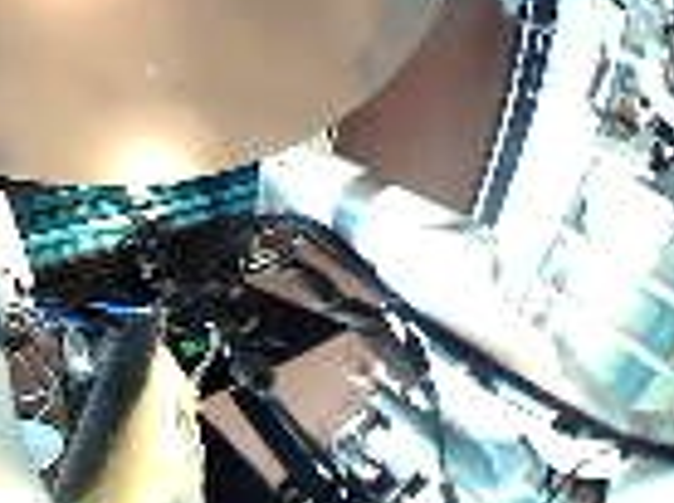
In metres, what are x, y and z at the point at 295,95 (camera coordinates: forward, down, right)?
(0.375, -0.167, -0.039)

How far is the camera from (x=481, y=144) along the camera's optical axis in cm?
281.6

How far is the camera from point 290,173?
1.593 ft

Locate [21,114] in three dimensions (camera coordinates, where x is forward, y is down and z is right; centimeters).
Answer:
(19.2, -9.5, -22.6)

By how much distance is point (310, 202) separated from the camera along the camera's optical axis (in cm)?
47.6

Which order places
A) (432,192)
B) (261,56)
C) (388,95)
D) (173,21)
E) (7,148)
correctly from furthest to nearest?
1. (432,192)
2. (388,95)
3. (261,56)
4. (173,21)
5. (7,148)

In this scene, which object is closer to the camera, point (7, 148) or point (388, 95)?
point (7, 148)

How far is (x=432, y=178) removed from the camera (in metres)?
2.46

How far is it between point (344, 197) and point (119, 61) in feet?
0.95

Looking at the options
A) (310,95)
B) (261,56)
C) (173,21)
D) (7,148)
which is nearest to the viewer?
(7,148)

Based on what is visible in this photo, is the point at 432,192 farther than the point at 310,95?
Yes

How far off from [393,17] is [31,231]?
19.85 inches

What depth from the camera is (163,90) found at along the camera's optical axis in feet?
0.88

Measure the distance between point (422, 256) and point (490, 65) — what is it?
2567 millimetres

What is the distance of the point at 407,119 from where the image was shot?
192.3 cm

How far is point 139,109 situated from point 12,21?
12.5 cm

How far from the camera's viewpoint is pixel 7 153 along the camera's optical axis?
19.7cm

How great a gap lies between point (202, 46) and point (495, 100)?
9.506ft

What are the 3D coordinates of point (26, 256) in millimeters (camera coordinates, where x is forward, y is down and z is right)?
(311, 19, -330)

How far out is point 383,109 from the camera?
1735mm

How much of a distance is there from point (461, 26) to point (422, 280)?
82.40 inches

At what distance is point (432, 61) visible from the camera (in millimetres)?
1832

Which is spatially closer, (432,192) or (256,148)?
(256,148)
